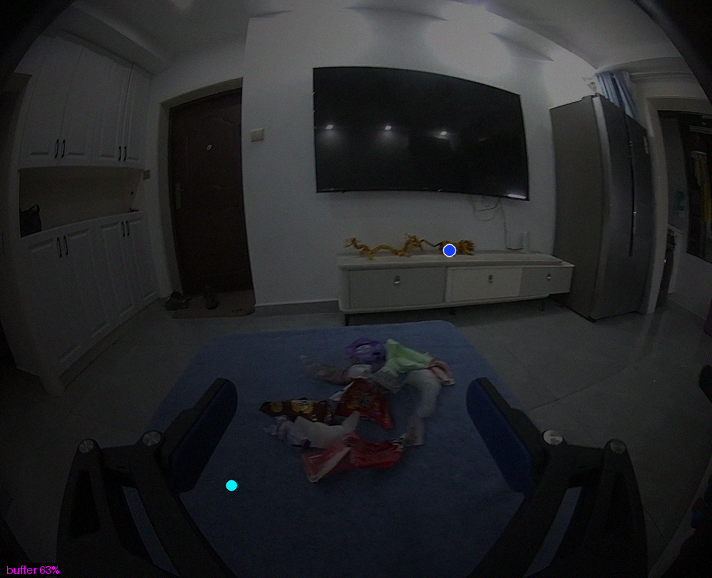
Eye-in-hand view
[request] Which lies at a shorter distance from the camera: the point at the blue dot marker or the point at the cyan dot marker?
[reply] The point at the cyan dot marker.
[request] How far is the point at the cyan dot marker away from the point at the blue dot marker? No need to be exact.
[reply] 1720 millimetres.
